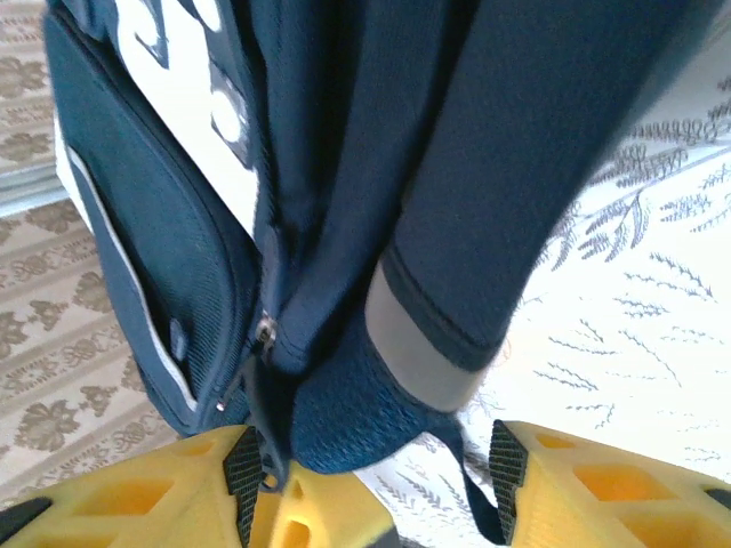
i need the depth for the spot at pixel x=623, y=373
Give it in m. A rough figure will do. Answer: 0.16
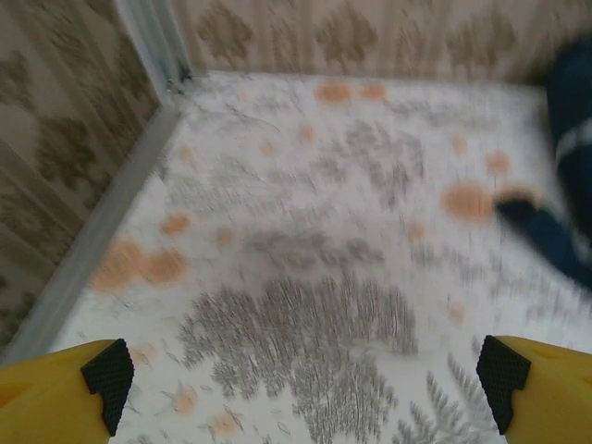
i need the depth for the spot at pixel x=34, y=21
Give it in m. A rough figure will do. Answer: 0.28
